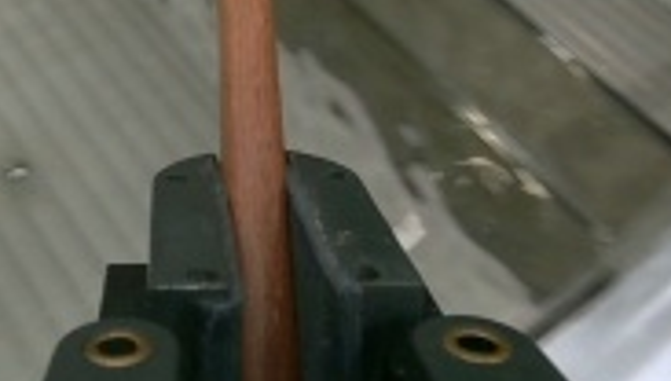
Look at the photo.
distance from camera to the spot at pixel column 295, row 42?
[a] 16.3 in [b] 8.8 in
[b]

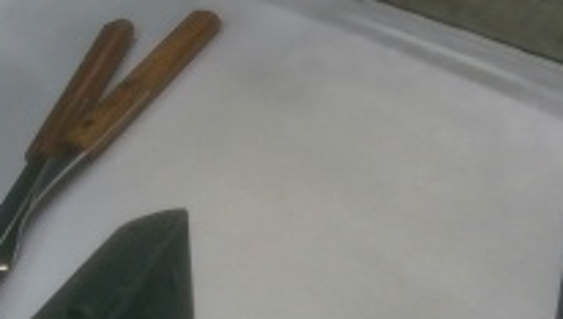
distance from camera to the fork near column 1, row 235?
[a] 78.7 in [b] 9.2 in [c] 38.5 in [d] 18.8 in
[b]

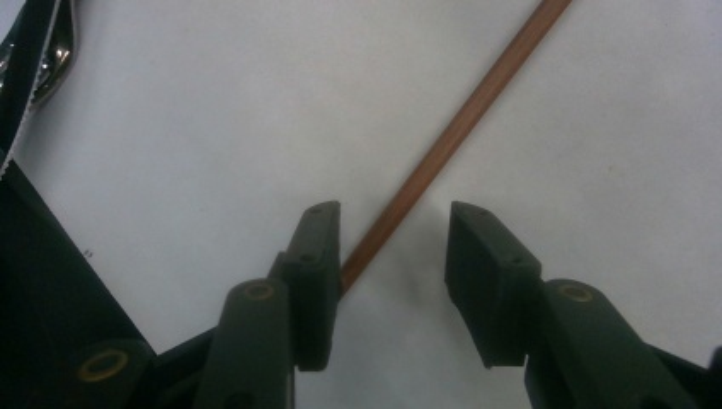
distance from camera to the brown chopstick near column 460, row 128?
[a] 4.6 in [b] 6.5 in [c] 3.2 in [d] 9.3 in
[a]

